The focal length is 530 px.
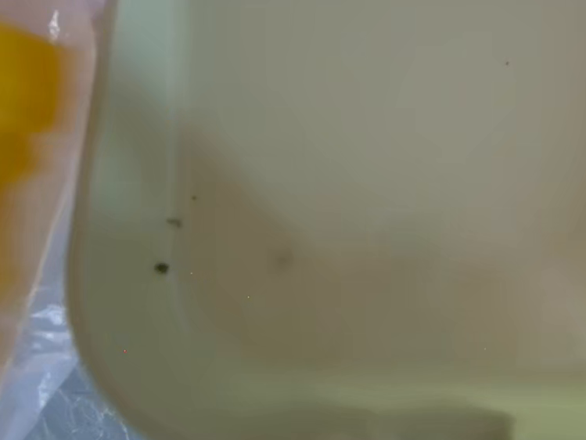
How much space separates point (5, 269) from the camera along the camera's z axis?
17.6 cm

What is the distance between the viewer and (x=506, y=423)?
7.6cm

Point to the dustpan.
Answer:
(429, 113)

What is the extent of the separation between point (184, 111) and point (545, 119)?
75mm

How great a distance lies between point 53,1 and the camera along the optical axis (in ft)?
0.628

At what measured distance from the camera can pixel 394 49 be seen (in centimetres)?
10.9

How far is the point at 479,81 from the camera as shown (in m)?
0.103

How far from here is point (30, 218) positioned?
181mm

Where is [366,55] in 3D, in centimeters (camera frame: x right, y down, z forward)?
(1.6, -3.3, 11.0)

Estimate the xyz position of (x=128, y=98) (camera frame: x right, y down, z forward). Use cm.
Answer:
(-2.8, -2.1, 10.8)

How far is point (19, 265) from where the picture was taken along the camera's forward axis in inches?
6.96

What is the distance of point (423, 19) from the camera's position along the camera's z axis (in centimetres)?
10.7
